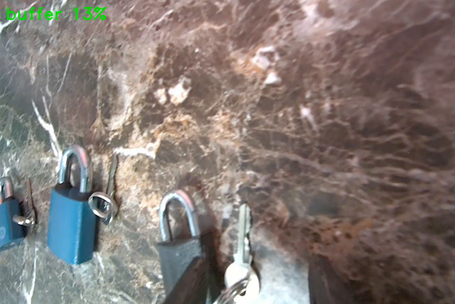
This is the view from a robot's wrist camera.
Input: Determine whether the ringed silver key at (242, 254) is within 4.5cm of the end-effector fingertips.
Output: Yes
